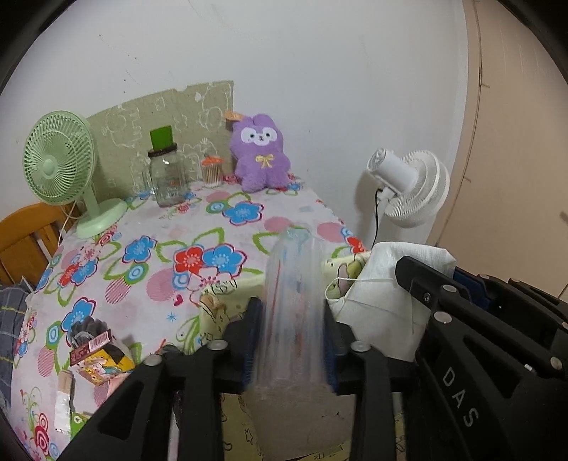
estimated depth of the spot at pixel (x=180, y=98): 42.6 centimeters.
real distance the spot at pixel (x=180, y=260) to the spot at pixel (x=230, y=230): 10.8 centimeters.
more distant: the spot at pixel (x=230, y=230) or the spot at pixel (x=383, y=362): The spot at pixel (x=230, y=230).
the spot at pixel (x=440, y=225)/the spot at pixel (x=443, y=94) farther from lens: The spot at pixel (x=440, y=225).
